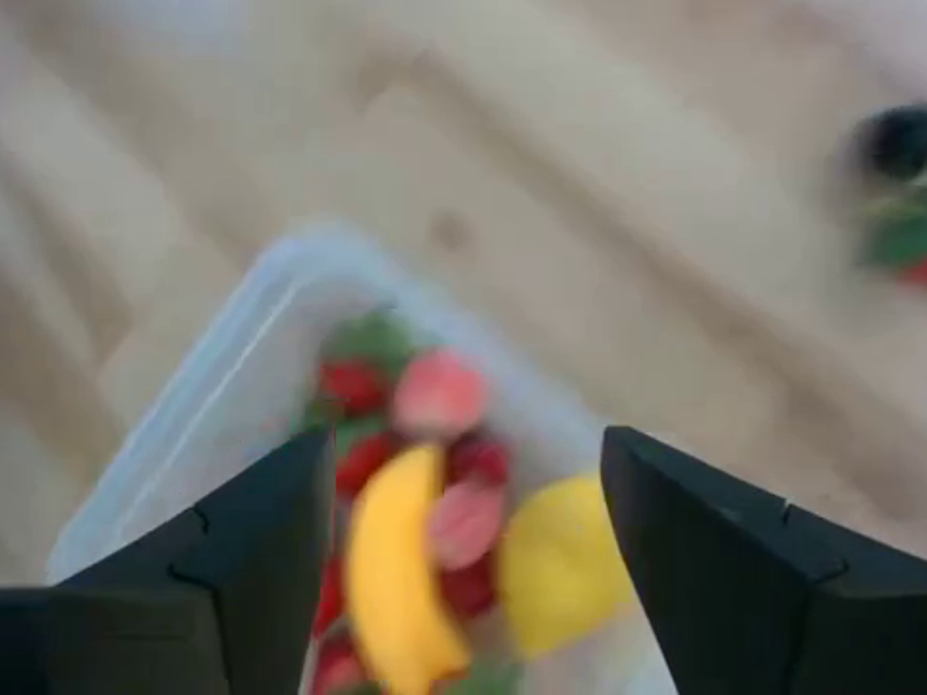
Q1. Is the lemon to the right of the banana or to the left of it, in the image?
A1. Right.

Q2. In the camera frame, which vertical direction should the end effector take to reach the lemon: down or up?
A2. Down.

